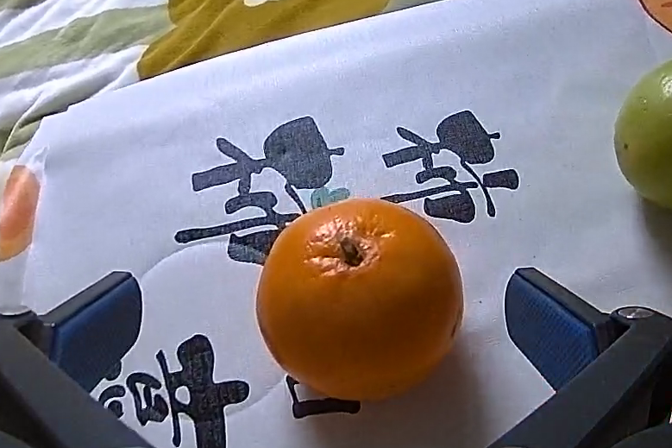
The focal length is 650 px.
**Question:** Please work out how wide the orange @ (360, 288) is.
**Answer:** 5.9 cm

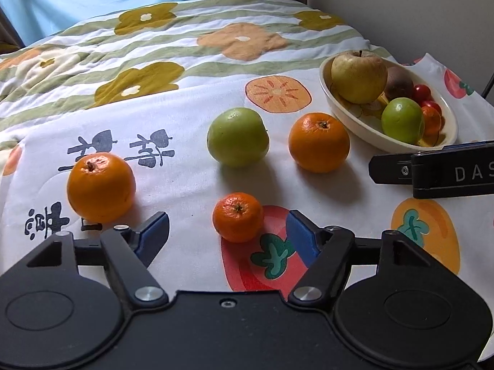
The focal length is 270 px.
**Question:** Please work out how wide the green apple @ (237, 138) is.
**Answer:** 5.1 cm

